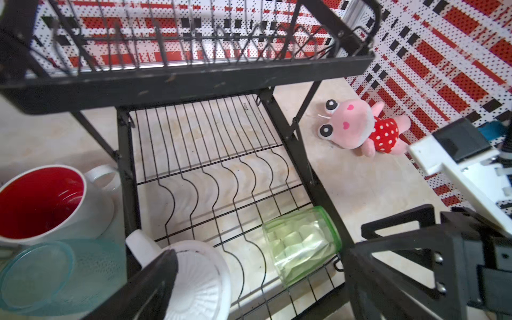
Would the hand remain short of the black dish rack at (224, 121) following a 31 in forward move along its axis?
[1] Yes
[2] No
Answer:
2
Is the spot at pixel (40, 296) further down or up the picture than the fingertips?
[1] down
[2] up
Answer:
1
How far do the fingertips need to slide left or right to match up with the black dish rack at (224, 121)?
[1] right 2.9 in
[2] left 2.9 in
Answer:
2
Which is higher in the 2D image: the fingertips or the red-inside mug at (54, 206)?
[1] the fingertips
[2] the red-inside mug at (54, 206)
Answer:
2
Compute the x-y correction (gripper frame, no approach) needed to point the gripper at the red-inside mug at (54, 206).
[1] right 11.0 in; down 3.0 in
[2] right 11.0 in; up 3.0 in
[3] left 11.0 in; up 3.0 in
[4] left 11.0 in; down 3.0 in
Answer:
4
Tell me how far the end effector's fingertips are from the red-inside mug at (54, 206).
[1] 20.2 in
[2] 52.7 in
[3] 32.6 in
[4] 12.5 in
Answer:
4
